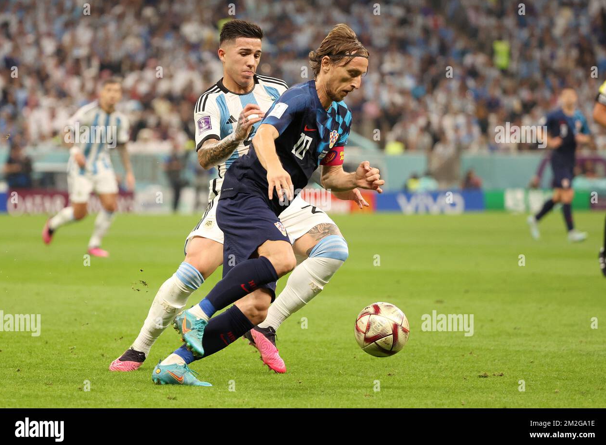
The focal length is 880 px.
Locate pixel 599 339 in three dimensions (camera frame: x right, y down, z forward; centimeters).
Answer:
(240, 95, 716)

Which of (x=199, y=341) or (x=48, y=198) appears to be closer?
(x=199, y=341)

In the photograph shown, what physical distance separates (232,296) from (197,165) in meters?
20.0

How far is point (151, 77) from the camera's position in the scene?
2703 cm

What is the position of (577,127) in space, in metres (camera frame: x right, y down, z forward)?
(5.14, -1.79, 16.55)

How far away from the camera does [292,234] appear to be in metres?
6.16

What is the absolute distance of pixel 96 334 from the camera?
7.28 m

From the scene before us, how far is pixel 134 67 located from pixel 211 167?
74.8 feet

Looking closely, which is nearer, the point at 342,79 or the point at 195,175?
the point at 342,79

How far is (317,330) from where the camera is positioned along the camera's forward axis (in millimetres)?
7682

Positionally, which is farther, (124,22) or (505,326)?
(124,22)

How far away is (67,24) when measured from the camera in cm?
2838

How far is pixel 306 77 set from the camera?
83.0ft

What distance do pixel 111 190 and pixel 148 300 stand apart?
4442 millimetres

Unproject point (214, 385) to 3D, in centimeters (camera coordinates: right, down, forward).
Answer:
(-53, 98, 529)

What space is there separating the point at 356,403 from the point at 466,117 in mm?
25031

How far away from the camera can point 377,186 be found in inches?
215

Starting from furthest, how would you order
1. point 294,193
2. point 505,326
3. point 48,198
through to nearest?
point 48,198, point 505,326, point 294,193

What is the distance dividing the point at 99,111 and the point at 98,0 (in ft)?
57.5

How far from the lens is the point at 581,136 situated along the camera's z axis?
53.7 ft

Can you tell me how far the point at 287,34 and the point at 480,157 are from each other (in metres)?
8.04

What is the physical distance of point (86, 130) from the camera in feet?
43.2

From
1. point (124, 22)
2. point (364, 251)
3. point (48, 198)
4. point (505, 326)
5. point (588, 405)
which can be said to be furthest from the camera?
point (124, 22)
